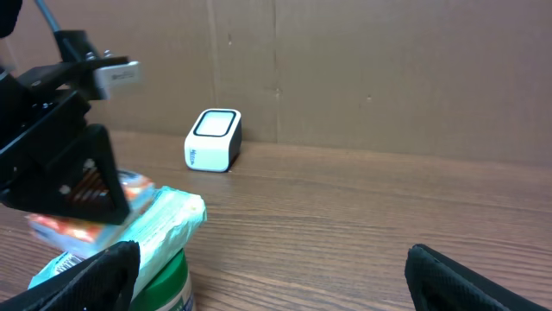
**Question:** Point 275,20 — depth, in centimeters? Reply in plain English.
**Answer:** The depth of point 275,20 is 54.7 centimeters.

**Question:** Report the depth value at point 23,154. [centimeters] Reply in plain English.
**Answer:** Point 23,154 lies at roughly 14.4 centimeters from the camera.

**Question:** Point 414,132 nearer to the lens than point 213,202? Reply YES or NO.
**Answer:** NO.

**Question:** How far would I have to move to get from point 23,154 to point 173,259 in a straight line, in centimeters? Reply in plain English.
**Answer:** From point 23,154 to point 173,259 it is 12.6 centimeters.

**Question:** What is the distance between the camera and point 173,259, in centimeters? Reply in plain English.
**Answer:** Point 173,259 sits 22.4 centimeters from the camera.

